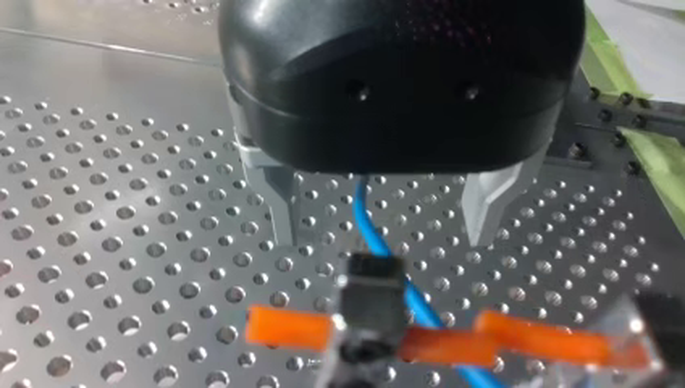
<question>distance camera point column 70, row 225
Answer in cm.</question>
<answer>That's 23 centimeters.</answer>
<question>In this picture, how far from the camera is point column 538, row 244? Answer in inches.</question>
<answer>About 11 inches.</answer>
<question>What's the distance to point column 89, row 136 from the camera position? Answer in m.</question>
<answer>Roughly 0.27 meters.</answer>
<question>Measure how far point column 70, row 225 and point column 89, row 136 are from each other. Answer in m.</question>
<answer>Somewhere around 0.06 meters.</answer>
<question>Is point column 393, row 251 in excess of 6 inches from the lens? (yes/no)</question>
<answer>yes</answer>
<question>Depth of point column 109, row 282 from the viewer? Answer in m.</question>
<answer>I'd say 0.22 meters.</answer>
